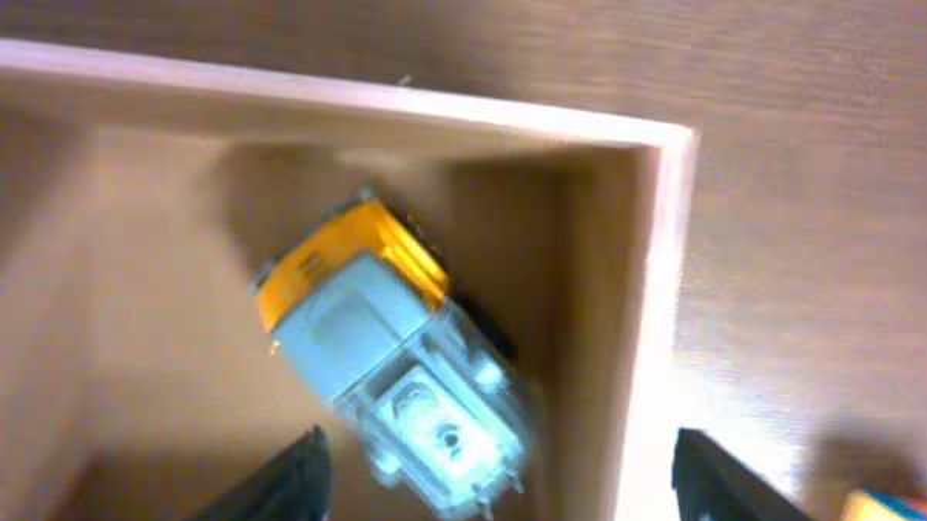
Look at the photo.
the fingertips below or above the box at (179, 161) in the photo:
below
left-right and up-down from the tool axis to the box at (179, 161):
122 mm left, then 31 mm up
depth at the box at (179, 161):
195 mm
